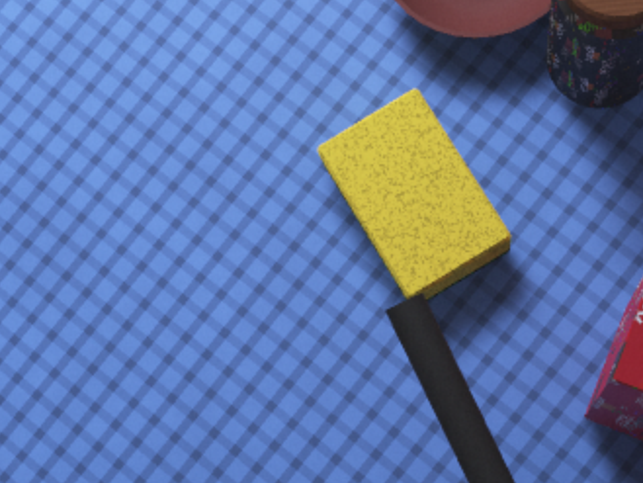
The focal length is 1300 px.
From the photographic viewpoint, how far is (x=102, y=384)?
2.663ft

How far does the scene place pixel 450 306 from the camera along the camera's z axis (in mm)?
793

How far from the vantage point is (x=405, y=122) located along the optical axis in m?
0.785

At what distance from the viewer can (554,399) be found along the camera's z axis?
0.772 m
